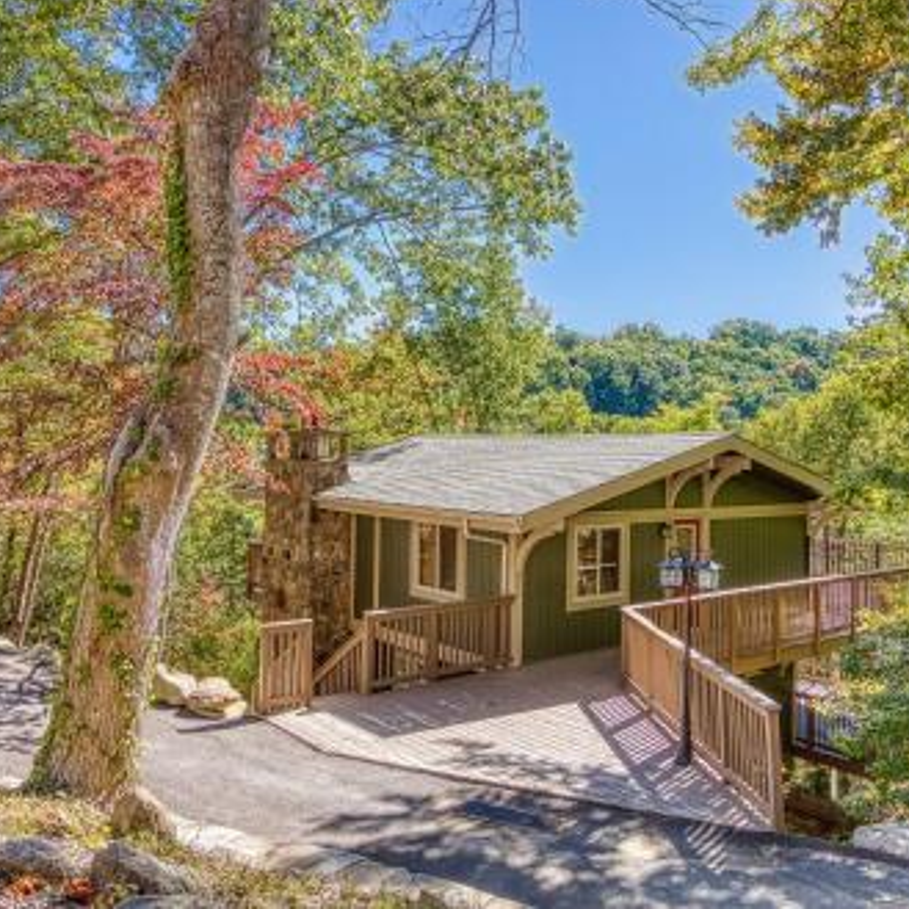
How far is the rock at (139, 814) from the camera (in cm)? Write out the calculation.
Endpoints: (110, 818), (172, 818)
True size ≈ 35.5 cm
Size in pixels = 172 - 110 = 62 px
Focal length ≈ 830 px
Depth = focal length * true size / size in pixels = 830 * 35.5 / 62 = 475.2 cm
